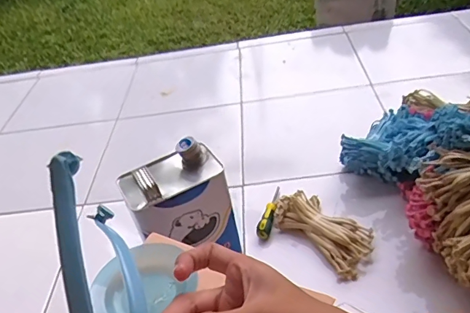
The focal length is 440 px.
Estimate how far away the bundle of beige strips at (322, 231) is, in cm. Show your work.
Edge pixels: (281, 196), (367, 263)
Real span across the view ~ 22.1 cm
Span in the image = sqrt((367 - 281)**2 + (263 - 196)**2) = 109 px
Distance from the camera = focal length * real span / span in the image = 440 * 22.1 / 109 = 89.2 cm
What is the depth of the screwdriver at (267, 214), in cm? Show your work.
Edge pixels: (279, 186), (261, 241)
Real span across the view ~ 12.3 cm
Span in the image = sqrt((279 - 261)**2 + (241 - 186)**2) = 58 px
Distance from the camera = focal length * real span / span in the image = 440 * 12.3 / 58 = 93.3 cm
